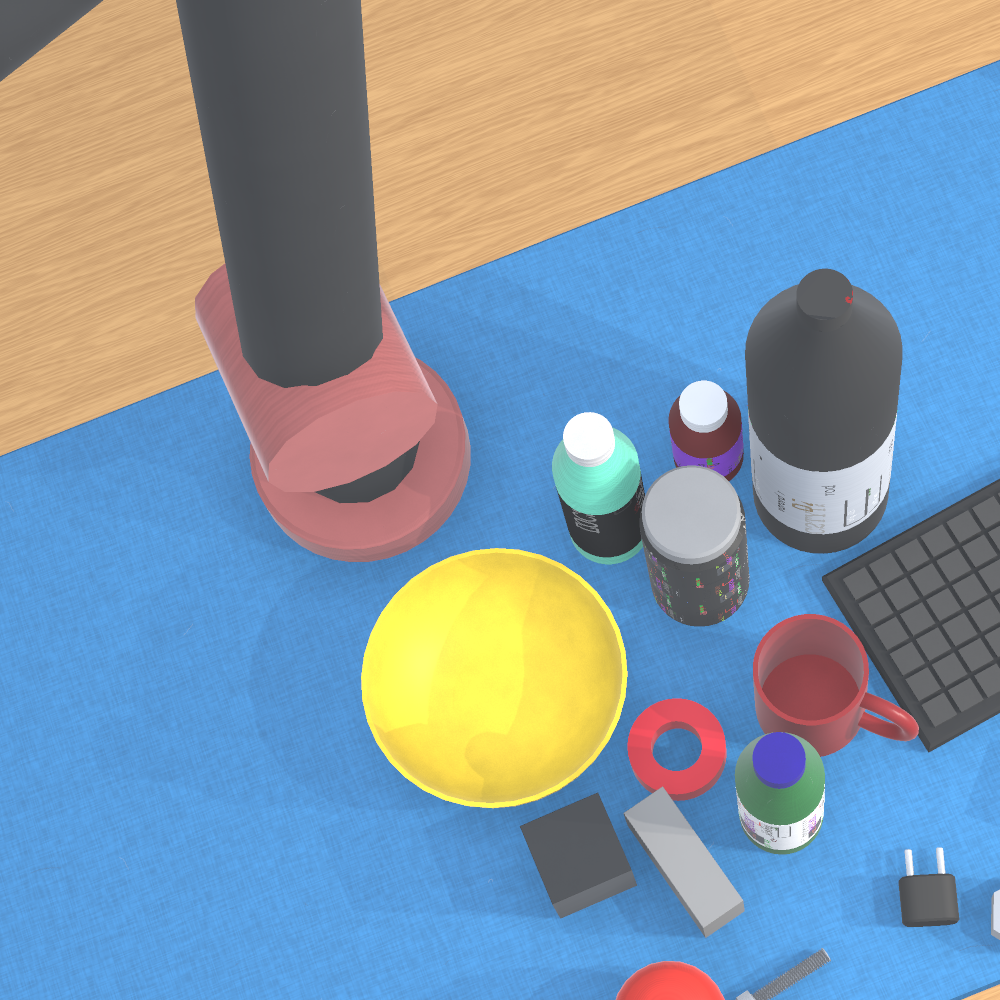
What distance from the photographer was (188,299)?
8.901 ft

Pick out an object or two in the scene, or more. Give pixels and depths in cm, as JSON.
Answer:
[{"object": "bolt", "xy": [788, 977], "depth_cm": 145.4}, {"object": "charger", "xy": [928, 895], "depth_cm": 145.1}]

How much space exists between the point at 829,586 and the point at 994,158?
0.329 meters

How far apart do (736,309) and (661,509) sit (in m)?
0.242

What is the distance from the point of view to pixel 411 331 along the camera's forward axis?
1640mm

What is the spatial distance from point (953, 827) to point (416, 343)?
1.582 ft

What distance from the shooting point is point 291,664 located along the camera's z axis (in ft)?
5.153

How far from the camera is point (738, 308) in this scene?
5.304ft

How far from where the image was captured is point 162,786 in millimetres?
1553

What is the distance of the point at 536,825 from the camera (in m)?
1.463

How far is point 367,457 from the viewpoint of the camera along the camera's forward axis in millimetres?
1453

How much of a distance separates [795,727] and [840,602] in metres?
0.118

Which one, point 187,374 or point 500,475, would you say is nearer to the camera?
point 500,475

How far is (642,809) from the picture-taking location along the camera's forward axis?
1472mm

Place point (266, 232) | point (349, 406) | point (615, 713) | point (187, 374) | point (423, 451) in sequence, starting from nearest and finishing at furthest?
point (266, 232), point (349, 406), point (615, 713), point (423, 451), point (187, 374)

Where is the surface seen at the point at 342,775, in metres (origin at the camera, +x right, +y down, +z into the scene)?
(-0.101, 0.177, 1.542)

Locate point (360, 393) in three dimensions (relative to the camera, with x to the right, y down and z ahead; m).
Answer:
(-0.080, -0.061, 1.379)

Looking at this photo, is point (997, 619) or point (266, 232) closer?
point (266, 232)
